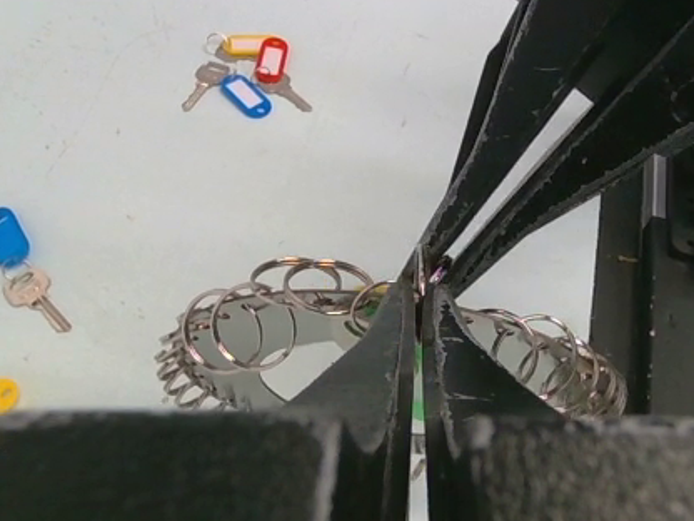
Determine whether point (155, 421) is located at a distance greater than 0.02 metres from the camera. Yep
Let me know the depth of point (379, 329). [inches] Approximately 4.5 inches
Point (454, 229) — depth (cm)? Approximately 15.4 centimetres
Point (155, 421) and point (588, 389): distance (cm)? Approximately 16.1 centimetres
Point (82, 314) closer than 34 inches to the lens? Yep
